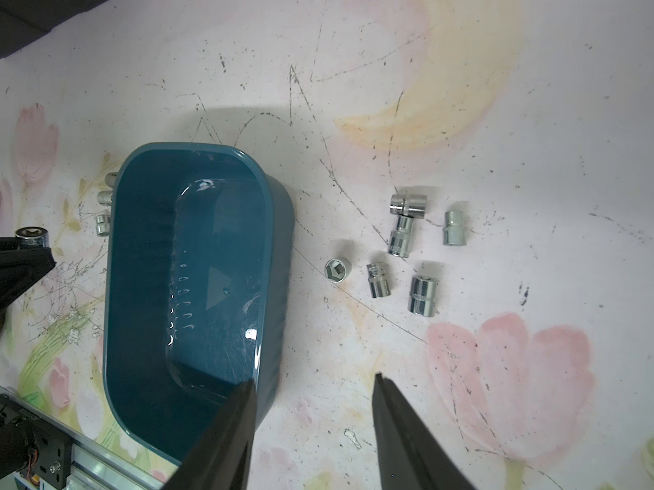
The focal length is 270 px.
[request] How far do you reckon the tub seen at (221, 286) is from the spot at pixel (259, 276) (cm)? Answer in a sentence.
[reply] I'd say 4.7 centimeters.
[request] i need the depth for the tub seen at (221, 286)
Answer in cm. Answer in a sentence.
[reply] Its depth is about 28.0 centimeters.
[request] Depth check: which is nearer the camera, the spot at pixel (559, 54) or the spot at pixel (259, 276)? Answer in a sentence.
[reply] That's the spot at pixel (559, 54).
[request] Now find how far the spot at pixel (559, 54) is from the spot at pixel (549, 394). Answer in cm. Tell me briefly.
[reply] About 21.6 centimeters apart.
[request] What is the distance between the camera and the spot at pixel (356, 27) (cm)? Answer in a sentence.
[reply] That's 22.9 centimeters.
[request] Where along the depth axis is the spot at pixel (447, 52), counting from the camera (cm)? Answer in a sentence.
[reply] I'd estimate 21.0 centimeters.
